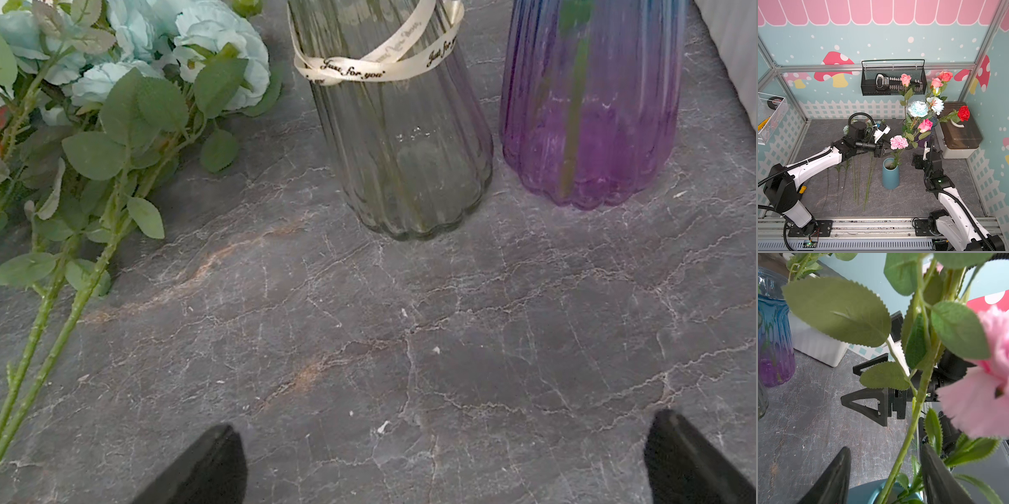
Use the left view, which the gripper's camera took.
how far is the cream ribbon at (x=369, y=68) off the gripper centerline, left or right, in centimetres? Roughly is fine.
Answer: Left: 3 cm
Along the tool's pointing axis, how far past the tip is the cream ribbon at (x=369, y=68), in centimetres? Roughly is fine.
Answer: Roughly 15 cm
